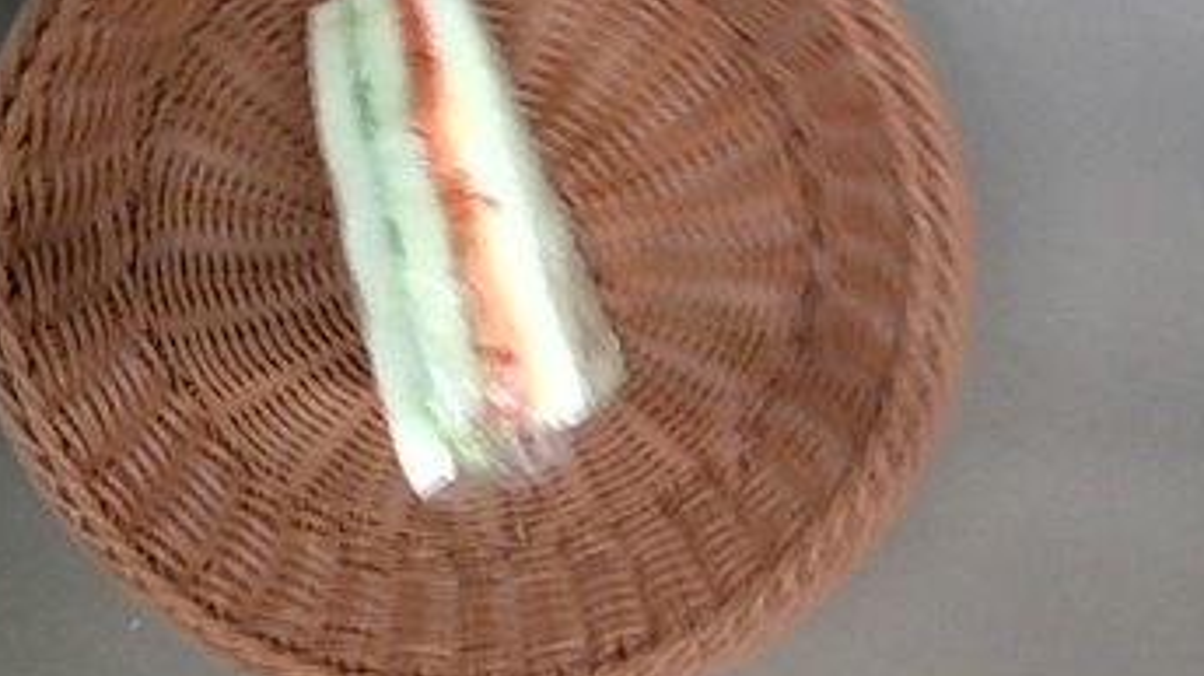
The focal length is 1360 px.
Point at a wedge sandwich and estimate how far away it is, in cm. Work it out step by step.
Pixel: (456, 239)
Opposite edges: (343, 253), (552, 184)
Span in the image = √((552 - 343)² + (253 - 184)²) = 220 px
Real span ≈ 5.8 cm
Depth = focal length × real span / span in the image = 1360 × 5.8 / 220 = 35.9 cm
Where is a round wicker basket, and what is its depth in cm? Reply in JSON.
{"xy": [120, 397], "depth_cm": 43.3}
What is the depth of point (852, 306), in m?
0.423
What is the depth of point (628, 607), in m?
0.442
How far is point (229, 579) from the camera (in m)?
0.438
